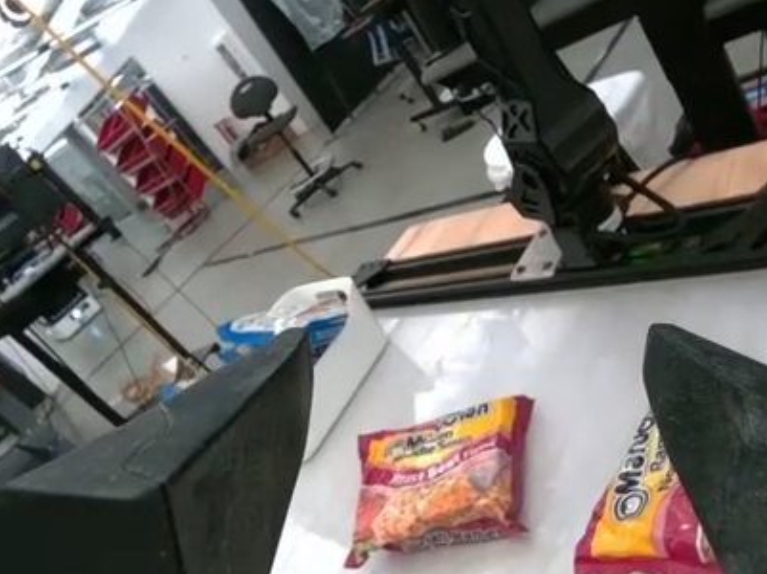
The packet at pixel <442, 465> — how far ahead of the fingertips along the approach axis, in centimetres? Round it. 25
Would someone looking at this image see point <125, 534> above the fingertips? no
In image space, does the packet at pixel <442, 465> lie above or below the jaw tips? below
